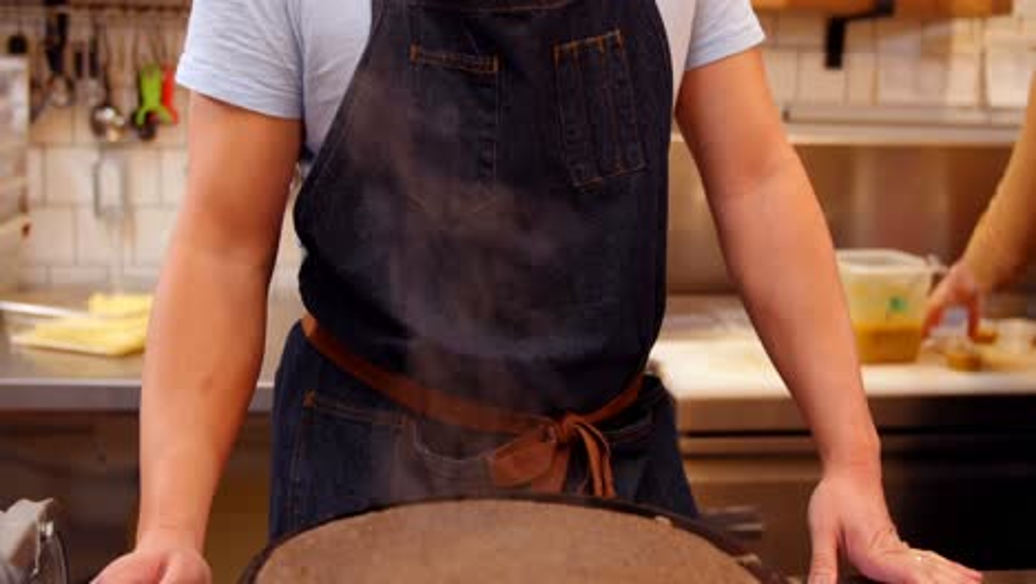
Based on the photo, the length of the hanging utensil @ (151, 87) is estimated at 0.2 m.
The hanging utensil @ (151, 87) lies at a distance from the plastic container @ (886, 301) of about 1.4 m.
